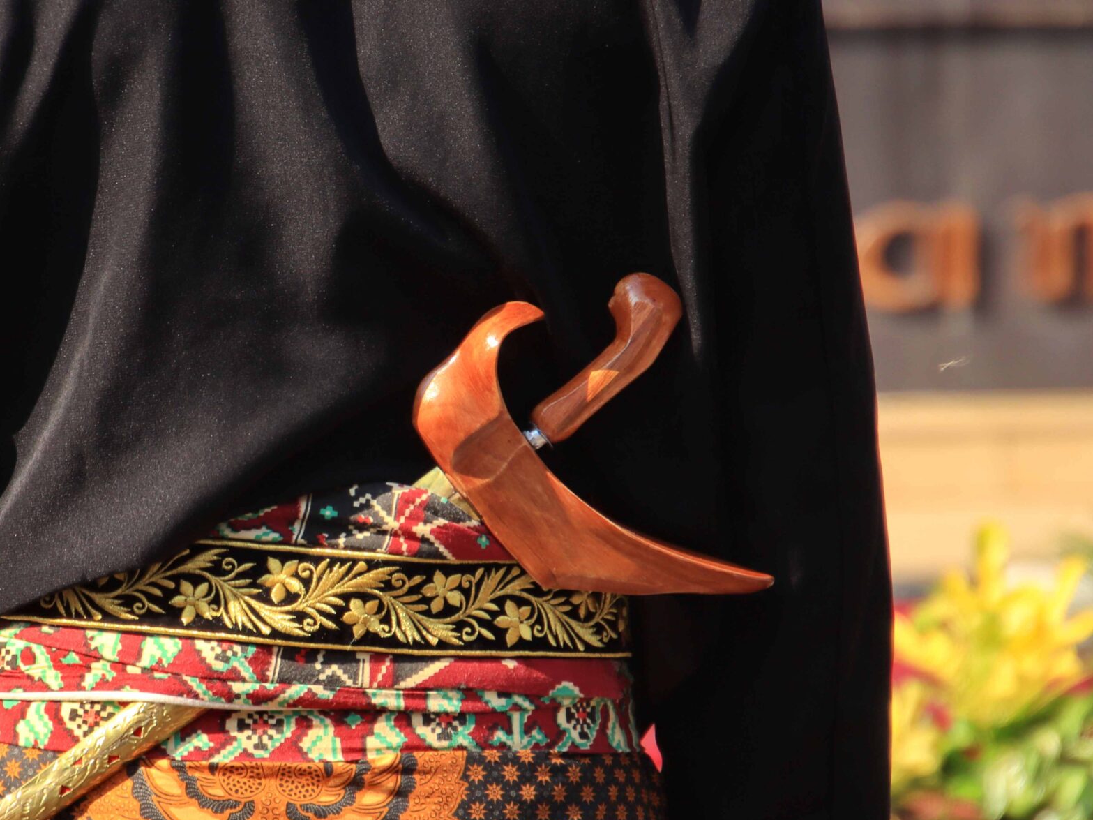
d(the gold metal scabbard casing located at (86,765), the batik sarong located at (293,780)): 0.09 metres
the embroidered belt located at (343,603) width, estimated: 0.04 metres
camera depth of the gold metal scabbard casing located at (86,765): 1.14 metres
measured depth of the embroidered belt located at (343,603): 1.16 metres
